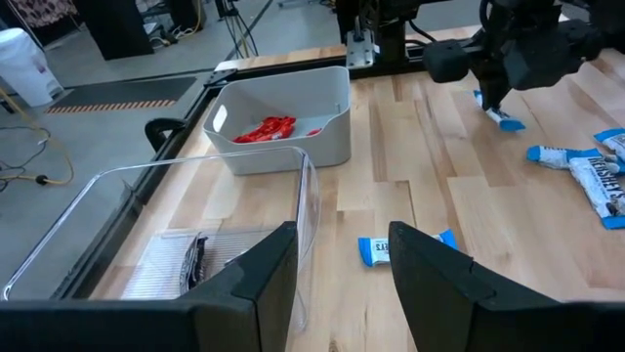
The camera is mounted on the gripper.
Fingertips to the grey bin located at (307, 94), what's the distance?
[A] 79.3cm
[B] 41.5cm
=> B
